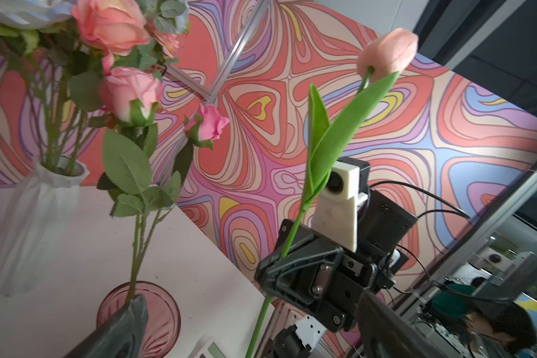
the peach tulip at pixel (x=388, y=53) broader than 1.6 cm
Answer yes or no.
yes
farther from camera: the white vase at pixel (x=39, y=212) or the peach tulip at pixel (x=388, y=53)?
the white vase
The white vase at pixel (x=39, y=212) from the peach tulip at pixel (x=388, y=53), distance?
48.1 cm
